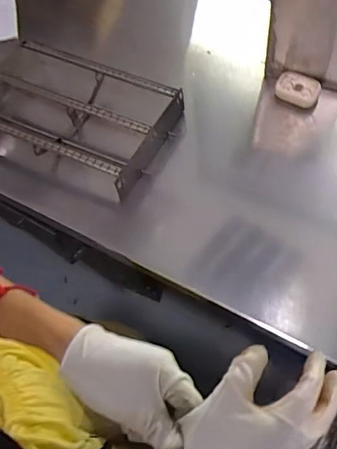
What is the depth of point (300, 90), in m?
0.795
